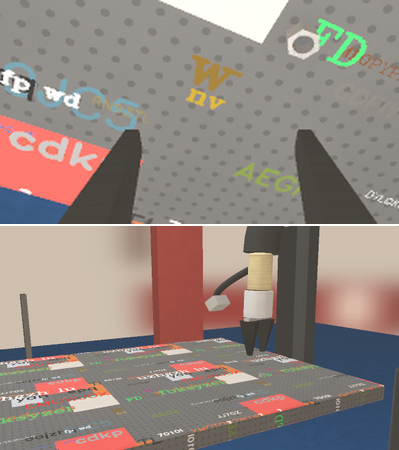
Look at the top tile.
- point-to-point distance the spot at pixel (160, 101)–the nut seen at (306, 46): 76 millimeters.
- the spot at pixel (160, 101) compared to the nut seen at (306, 46), nearer: The nut seen at (306, 46).
- additional distance the spot at pixel (147, 222) beyond the spot at pixel (194, 67): 86 millimeters.
- point-to-point distance the spot at pixel (143, 217)–the spot at pixel (190, 125): 89 millimeters.
- distance from camera to the spot at pixel (143, 217): 258 millimeters.
- range to the spot at pixel (190, 125): 201 millimeters.
